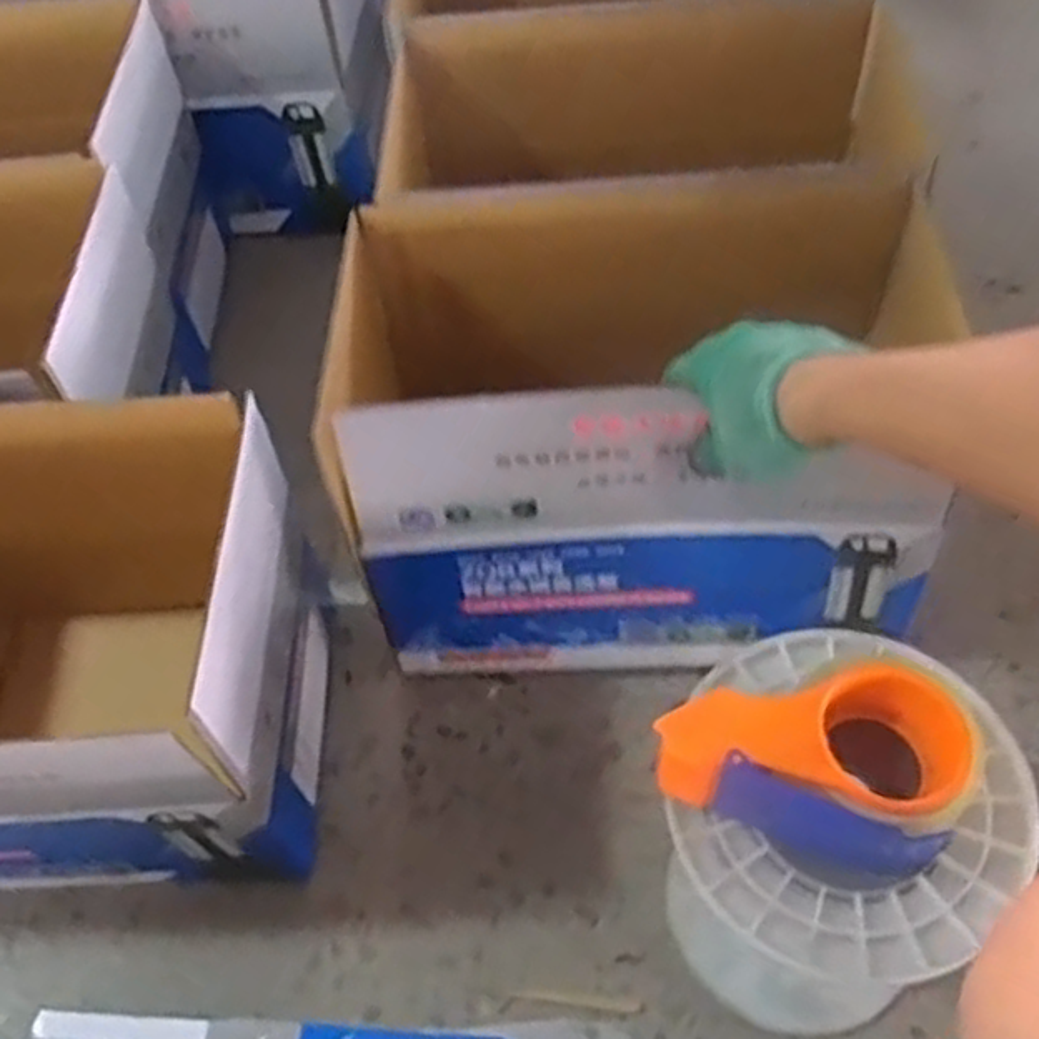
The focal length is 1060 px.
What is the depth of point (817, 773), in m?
0.516
